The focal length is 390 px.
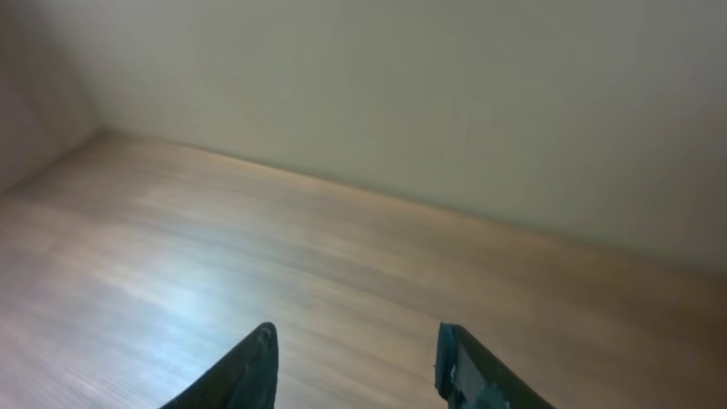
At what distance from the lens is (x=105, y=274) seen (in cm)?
70.3

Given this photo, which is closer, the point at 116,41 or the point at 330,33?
the point at 330,33

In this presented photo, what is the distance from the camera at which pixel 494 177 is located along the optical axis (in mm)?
694

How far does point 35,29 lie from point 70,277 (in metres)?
0.589

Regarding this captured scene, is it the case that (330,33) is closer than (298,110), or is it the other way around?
(330,33)

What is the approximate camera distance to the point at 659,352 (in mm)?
557

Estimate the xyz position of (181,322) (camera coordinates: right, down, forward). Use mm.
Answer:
(-297, 193, 629)

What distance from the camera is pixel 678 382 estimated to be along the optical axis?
20.83 inches

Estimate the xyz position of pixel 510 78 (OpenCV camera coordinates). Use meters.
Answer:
(0.214, -0.184, 0.559)

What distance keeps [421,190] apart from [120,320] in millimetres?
582

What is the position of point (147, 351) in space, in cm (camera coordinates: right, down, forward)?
(-33.6, 22.8, 59.8)

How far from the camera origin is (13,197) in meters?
0.868

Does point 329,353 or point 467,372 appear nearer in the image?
point 467,372

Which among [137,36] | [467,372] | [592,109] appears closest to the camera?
[467,372]

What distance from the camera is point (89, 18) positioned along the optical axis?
797 millimetres

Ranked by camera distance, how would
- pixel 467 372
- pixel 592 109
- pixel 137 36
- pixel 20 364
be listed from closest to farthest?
pixel 467 372 → pixel 592 109 → pixel 20 364 → pixel 137 36

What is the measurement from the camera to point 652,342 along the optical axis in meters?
0.567

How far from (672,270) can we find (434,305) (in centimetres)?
41.4

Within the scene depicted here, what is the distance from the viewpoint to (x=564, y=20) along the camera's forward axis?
19.01 inches

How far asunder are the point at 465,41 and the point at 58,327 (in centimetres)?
78.5

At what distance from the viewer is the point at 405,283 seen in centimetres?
66.1

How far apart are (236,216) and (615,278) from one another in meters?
0.705

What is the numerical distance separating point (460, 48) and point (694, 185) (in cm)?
40.1
